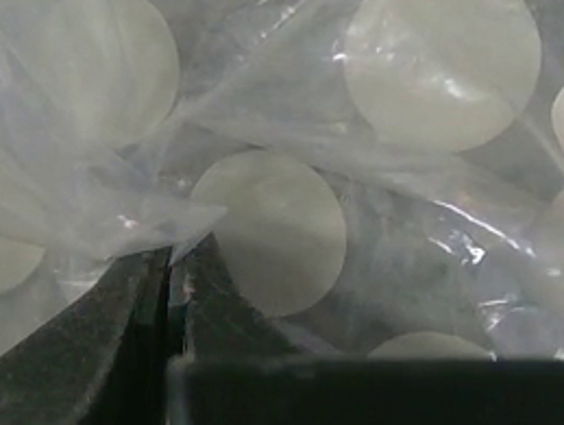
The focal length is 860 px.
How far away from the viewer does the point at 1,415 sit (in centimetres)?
6.8

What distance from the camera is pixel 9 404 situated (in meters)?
0.073

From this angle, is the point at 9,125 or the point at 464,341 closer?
the point at 464,341

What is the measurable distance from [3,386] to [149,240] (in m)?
0.057

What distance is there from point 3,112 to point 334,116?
0.067 m

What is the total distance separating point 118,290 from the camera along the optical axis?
0.107m

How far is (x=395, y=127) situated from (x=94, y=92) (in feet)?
0.182

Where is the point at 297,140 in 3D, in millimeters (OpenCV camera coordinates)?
(2, -12, 142)

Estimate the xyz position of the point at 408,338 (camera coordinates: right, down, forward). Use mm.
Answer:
(20, 20, 143)

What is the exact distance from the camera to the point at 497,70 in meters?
0.129

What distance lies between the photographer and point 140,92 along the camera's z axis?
150mm

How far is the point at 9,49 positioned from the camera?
158 mm

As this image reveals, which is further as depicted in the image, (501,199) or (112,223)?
(112,223)

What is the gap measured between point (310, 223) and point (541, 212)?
0.036 m

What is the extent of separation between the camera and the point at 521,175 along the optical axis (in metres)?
0.132

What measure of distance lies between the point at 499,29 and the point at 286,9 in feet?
0.110

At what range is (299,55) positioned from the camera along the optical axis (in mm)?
139

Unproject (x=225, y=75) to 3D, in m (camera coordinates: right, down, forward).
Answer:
(-0.010, -0.023, 0.144)

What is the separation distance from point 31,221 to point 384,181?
7.1 centimetres

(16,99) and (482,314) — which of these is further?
(16,99)

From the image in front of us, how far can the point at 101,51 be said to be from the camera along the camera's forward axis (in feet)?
0.497
